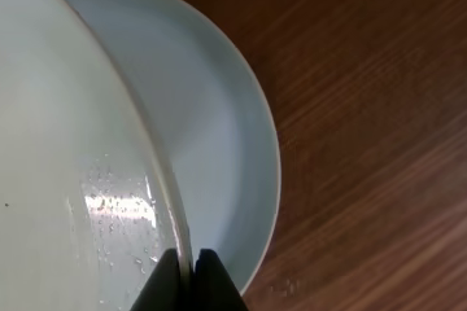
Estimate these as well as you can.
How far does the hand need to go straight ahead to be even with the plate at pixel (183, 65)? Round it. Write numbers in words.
twelve centimetres
